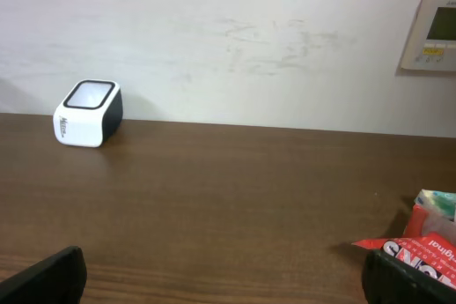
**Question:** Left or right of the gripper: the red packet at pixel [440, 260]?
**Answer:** Looks like right.

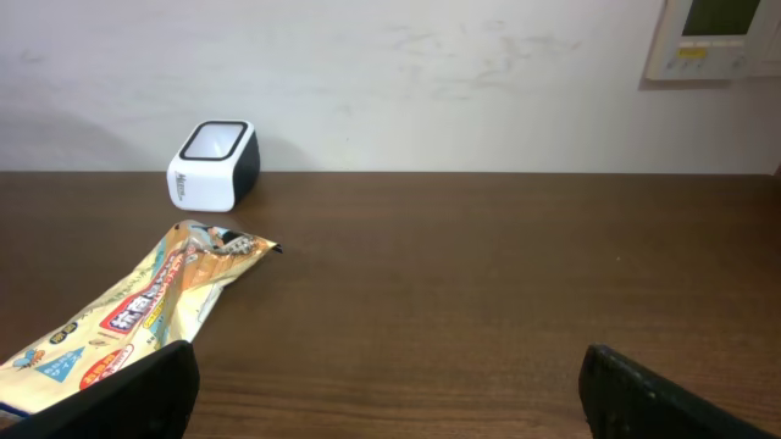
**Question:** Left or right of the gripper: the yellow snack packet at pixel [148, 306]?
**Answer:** Looks like left.

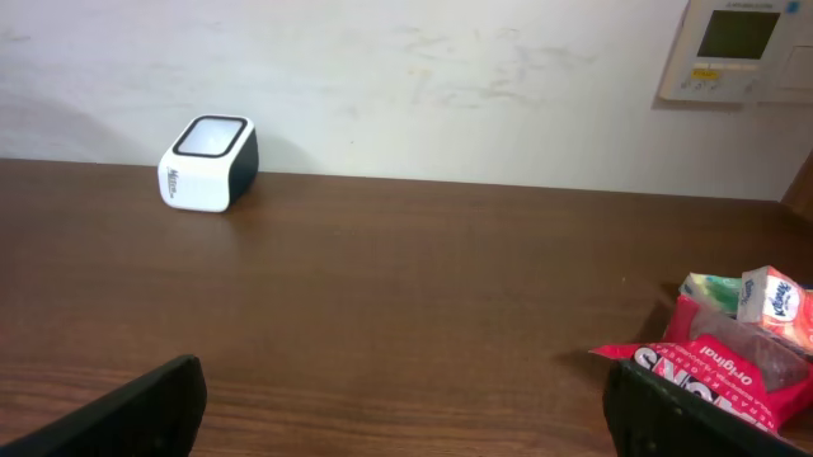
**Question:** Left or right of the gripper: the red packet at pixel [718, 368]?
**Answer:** Looks like right.

